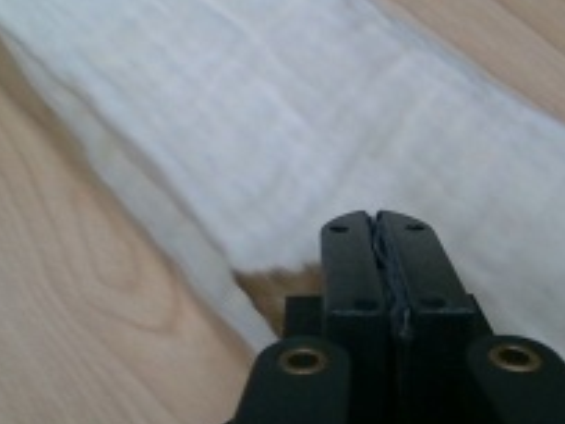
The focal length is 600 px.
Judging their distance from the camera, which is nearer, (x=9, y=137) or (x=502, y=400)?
(x=502, y=400)

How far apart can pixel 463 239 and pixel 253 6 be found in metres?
0.089

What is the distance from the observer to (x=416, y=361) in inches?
2.86

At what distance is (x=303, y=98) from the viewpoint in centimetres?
14.1

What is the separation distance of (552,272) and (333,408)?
60mm

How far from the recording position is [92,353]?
12.9cm

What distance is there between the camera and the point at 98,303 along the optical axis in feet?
0.440

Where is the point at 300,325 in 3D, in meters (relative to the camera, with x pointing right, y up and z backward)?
(0.003, -0.016, -0.083)

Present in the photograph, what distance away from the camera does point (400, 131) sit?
0.130 meters

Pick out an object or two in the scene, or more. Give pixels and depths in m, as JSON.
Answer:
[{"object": "cloth", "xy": [289, 95], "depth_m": 0.143}]

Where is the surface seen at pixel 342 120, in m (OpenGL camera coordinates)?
(0.014, 0.021, -0.135)

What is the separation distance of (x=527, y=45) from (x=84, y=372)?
0.131 metres

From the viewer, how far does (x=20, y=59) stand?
0.169 meters

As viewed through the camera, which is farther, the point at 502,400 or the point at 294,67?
the point at 294,67

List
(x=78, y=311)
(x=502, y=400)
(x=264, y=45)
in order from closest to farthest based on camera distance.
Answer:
(x=502, y=400), (x=78, y=311), (x=264, y=45)

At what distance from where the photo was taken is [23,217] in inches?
5.78

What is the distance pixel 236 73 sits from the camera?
15.1 centimetres
